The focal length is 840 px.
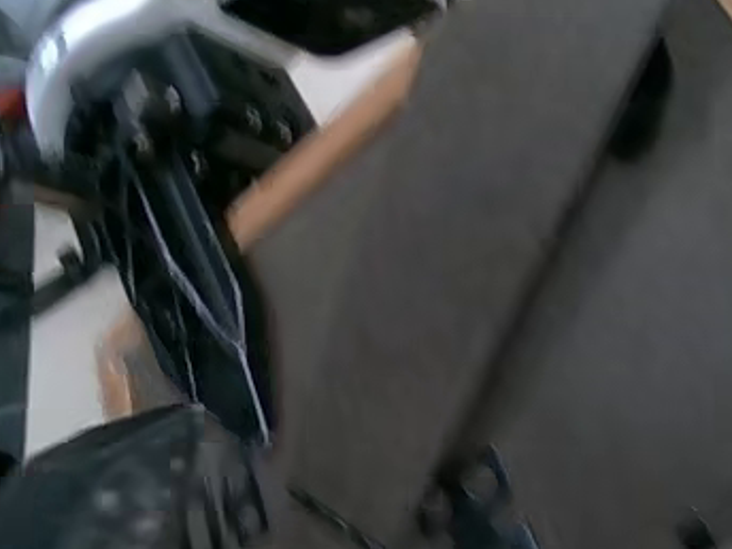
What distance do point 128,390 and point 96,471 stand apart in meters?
0.145

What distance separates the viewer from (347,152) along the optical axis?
0.590ft

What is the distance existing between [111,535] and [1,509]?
1.0 cm

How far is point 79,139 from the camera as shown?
22.2 cm

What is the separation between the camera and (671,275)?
12.3 cm

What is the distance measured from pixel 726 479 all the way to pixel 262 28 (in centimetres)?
12.6

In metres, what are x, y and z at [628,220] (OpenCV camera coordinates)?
(0.041, -0.009, 0.130)

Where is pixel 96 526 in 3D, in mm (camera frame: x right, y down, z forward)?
(-23, 21, 72)

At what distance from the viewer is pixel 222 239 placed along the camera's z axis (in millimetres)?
192

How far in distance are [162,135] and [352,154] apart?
5.3 centimetres

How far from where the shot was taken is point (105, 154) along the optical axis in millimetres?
216

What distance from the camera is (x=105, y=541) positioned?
2.84 inches

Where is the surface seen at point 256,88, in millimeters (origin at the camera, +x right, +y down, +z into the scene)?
(-27, -47, 220)

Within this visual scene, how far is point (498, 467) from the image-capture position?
13.4cm

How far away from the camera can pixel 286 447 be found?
0.163 metres

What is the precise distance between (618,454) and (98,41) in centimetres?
15.6

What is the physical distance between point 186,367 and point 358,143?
62mm

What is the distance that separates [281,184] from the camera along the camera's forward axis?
0.618ft
